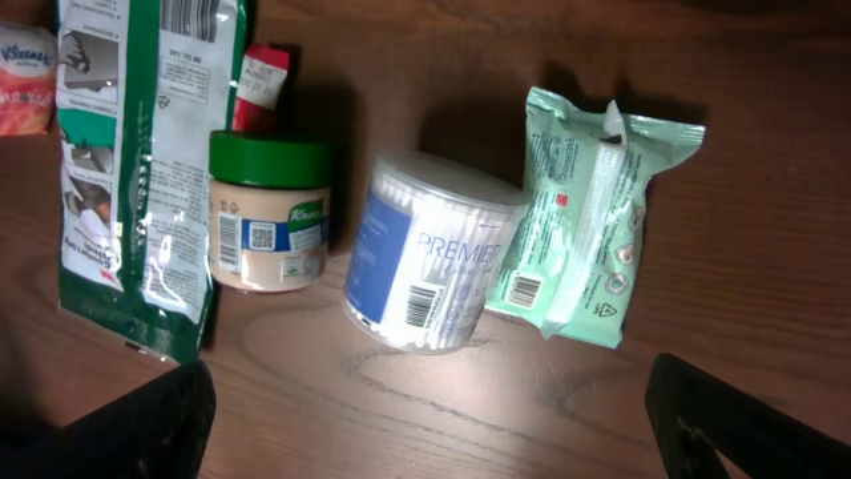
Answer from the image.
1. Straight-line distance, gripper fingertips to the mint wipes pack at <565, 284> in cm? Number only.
15.4
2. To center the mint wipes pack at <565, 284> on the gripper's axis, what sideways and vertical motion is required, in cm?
right 7.5, then down 4.6
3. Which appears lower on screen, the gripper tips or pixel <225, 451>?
pixel <225, 451>
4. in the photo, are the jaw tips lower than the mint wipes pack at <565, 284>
yes
